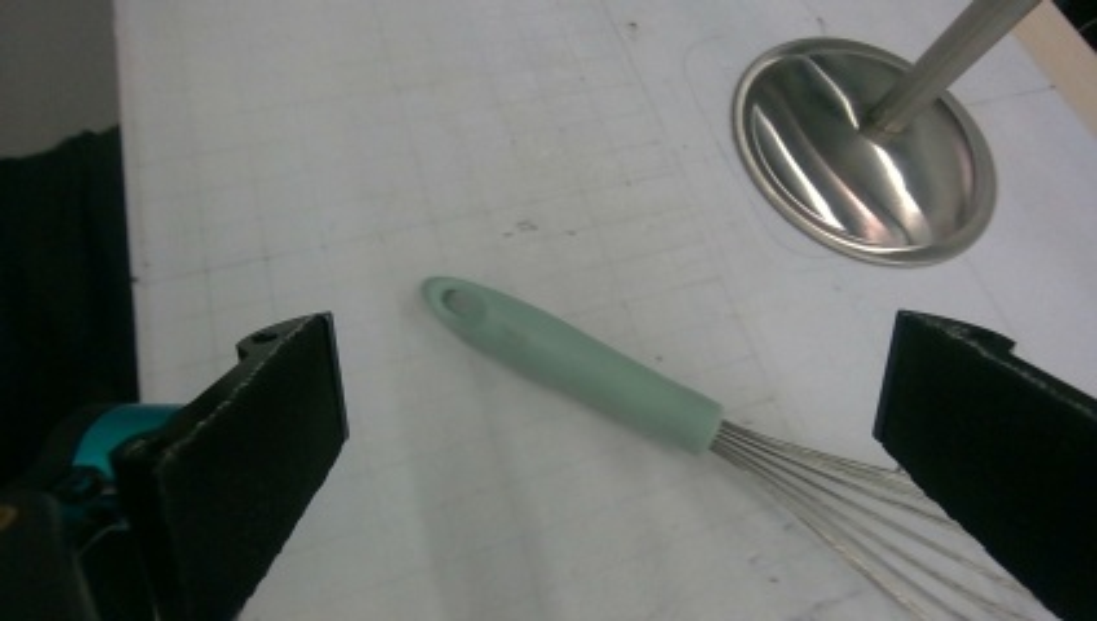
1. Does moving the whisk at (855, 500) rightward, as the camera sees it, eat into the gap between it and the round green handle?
no
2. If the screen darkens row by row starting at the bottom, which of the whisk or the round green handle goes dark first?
the whisk
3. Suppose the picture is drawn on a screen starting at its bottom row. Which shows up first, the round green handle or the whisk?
the whisk
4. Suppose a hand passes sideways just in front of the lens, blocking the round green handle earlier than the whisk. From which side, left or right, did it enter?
left
